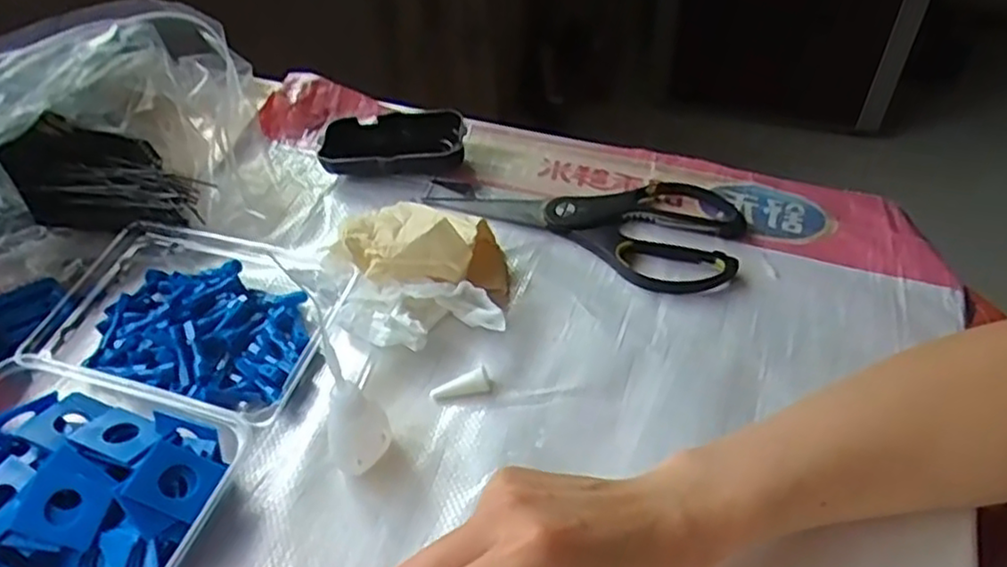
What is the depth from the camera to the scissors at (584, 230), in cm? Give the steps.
Edges: (425, 203), (731, 203)
Physical span across the line of sight ≈ 21.7 cm
Apparent span = 731 - 425 = 306 px
Focal length ≈ 710 px
Distance = focal length × physical span / apparent span = 710 × 21.7 / 306 = 50.3 cm
